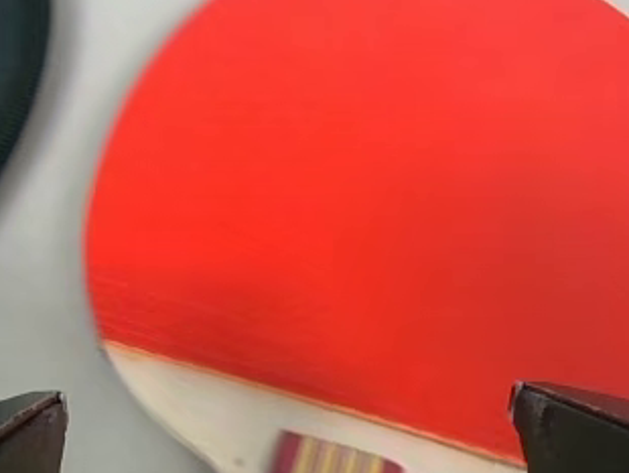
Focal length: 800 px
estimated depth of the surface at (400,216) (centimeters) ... 18.9
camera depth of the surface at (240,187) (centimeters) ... 19.1
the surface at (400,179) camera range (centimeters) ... 19.3
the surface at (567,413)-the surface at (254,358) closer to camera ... surface at (567,413)
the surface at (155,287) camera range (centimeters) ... 18.0
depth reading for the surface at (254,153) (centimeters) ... 19.5
